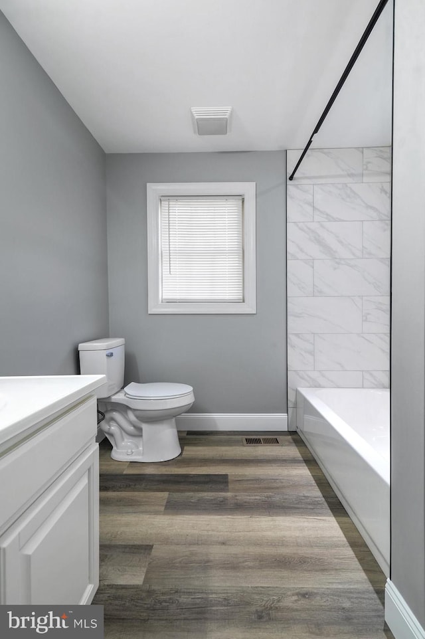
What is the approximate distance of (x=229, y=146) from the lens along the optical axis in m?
3.12

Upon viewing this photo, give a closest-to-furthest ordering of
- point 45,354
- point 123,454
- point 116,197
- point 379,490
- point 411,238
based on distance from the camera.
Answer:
point 411,238
point 379,490
point 45,354
point 123,454
point 116,197

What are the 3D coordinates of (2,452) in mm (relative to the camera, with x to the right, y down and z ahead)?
(-407, 258, 748)

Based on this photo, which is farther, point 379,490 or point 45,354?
point 45,354

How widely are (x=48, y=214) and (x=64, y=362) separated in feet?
2.89

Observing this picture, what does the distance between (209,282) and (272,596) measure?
2.33 meters

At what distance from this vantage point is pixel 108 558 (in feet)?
5.23

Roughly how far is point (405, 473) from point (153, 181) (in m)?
2.86

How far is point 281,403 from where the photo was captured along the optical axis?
10.7 feet

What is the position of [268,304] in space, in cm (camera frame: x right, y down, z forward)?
(47, -13, 326)

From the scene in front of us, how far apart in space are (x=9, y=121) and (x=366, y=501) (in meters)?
2.30

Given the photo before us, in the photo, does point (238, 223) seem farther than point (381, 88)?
Yes

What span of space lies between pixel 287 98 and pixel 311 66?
12.6 inches

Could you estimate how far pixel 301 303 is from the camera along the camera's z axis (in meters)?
3.23

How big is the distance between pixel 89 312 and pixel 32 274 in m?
0.87

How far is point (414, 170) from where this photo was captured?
113cm

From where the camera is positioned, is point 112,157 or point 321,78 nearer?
point 321,78

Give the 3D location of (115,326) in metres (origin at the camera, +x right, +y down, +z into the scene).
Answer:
(-0.83, 0.06, 3.29)

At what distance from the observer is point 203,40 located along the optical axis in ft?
6.22

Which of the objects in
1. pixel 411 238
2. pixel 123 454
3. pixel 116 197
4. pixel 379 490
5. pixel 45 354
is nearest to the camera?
pixel 411 238

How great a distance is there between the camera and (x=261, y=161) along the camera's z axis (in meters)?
3.23

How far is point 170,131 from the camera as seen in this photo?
287 cm

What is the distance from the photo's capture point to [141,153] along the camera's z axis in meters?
3.25
